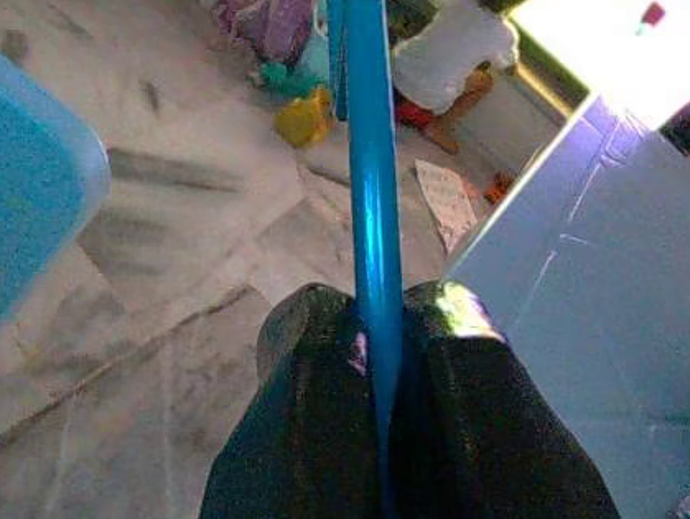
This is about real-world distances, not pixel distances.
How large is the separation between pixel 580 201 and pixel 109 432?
767mm

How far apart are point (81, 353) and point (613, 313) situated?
2.756ft

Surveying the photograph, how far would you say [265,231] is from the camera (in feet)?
4.597

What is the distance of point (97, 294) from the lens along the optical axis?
1.066m

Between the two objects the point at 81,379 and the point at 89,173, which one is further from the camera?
the point at 81,379

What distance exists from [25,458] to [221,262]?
1.690 ft

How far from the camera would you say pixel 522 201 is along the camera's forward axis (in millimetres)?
383

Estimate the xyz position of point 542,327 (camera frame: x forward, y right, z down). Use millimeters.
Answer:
(304, 90, 31)

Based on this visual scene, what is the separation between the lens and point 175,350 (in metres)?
1.089

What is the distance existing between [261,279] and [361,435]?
4.096 ft

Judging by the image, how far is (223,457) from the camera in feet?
0.228

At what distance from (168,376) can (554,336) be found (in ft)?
2.809

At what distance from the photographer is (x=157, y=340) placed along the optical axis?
108.0 centimetres

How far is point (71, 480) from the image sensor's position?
2.892 ft

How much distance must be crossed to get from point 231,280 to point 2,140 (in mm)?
933

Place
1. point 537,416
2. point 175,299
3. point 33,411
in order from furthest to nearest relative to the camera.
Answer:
1. point 175,299
2. point 33,411
3. point 537,416

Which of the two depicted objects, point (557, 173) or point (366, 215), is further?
point (557, 173)

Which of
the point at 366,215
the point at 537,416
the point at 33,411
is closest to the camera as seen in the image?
the point at 537,416

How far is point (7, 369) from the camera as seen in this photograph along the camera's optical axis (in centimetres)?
91.5

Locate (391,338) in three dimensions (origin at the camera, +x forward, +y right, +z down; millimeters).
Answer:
(82, 6, 10)

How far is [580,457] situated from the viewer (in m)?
0.067

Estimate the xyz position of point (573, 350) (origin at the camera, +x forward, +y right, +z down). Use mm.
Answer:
(306, 105, 42)

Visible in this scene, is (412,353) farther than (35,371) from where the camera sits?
No
